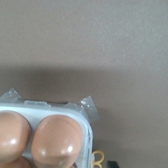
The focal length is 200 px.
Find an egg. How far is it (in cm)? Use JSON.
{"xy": [56, 142], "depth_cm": 15.1}
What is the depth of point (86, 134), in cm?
17.3
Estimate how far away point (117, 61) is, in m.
0.188
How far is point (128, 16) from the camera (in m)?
0.180
